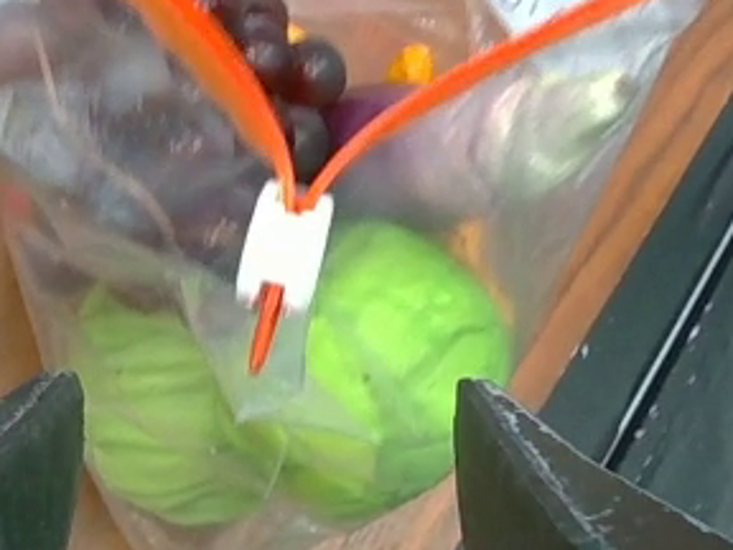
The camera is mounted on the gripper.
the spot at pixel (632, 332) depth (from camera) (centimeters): 42.9
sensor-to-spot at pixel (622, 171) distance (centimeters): 45.8
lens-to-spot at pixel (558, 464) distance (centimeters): 11.6
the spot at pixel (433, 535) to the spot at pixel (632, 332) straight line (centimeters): 12.8
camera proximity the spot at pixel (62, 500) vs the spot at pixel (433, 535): spot at pixel (62, 500)
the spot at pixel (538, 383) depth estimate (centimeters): 40.6
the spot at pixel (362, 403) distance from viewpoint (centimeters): 21.5
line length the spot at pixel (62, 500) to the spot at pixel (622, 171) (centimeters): 36.8
